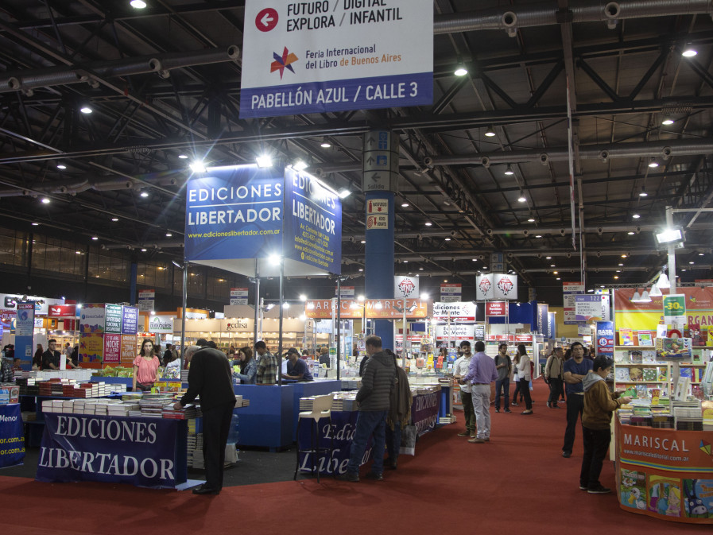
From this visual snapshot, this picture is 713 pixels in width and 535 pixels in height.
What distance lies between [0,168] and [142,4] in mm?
12422

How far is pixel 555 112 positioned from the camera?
10.5m

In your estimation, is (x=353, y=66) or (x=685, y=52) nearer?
(x=353, y=66)

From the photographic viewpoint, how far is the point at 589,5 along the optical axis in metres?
7.18

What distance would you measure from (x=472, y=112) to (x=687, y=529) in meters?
7.68

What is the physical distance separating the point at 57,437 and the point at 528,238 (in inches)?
963

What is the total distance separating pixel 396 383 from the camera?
7.41 metres

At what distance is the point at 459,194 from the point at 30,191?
1187 centimetres

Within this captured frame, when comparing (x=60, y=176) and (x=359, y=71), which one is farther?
(x=60, y=176)

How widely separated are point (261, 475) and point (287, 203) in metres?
3.13

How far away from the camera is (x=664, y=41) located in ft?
31.2

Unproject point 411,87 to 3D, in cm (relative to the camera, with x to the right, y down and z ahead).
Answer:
(30, -97, 341)

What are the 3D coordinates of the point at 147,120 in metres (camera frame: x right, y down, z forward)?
(-4.79, -3.38, 14.73)

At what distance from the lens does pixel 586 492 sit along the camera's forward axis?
6.47 m

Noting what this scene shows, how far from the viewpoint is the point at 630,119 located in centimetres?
1373

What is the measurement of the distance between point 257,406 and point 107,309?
37.8 ft

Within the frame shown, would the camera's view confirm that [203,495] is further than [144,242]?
No

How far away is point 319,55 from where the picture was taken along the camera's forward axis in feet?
11.9

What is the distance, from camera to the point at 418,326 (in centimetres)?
2667

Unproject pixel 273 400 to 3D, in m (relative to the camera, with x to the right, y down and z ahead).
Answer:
(-1.12, 1.81, 8.76)

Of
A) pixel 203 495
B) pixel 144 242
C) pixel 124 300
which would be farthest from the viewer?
pixel 124 300

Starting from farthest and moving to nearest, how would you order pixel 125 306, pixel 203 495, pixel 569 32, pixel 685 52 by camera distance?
pixel 125 306
pixel 685 52
pixel 569 32
pixel 203 495

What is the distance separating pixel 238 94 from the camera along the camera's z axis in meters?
12.3
